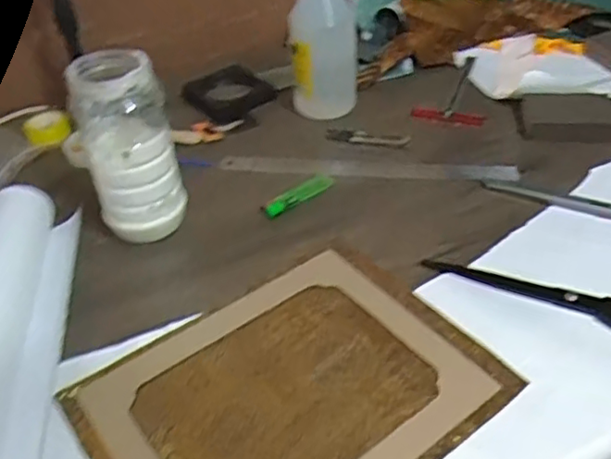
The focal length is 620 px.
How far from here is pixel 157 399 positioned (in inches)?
18.38

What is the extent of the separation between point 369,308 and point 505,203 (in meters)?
0.200

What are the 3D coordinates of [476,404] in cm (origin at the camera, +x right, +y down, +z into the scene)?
(12.4, 12.7, 44.9)

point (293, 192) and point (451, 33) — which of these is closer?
point (293, 192)

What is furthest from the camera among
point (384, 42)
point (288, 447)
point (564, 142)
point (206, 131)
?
point (384, 42)

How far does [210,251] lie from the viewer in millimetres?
608

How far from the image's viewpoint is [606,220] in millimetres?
587

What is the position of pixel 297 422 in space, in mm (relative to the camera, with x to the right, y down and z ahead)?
(-6, 138, 444)

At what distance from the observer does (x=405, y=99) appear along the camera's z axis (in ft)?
2.553

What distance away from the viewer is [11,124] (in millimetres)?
787

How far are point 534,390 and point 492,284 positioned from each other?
11.0cm

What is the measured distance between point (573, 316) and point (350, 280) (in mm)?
187

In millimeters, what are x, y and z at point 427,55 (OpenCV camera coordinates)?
(169, -243, 863)

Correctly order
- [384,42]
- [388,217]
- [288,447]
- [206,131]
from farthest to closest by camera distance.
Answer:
[384,42], [206,131], [388,217], [288,447]

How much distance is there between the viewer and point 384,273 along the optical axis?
0.559 meters

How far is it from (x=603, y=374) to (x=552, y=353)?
3.7 cm

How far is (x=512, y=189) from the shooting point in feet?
2.074

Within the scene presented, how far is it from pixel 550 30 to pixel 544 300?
537 mm

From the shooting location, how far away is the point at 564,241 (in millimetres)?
571

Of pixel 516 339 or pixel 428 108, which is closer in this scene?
pixel 516 339

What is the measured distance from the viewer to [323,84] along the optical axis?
751 mm

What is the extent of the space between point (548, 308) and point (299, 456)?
0.242m

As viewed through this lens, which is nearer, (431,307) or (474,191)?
(431,307)
